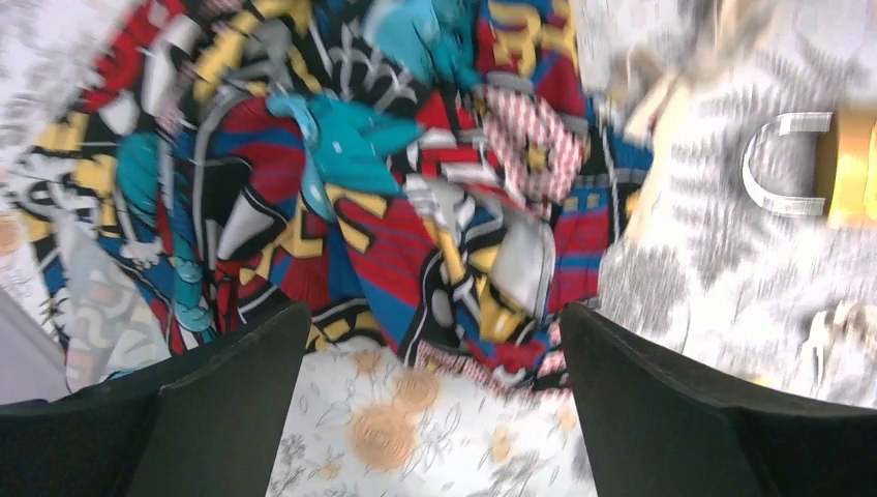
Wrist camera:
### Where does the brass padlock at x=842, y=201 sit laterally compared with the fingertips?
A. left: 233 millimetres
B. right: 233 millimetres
B

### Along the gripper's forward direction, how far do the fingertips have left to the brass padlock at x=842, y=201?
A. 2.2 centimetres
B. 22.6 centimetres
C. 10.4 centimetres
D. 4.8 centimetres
C

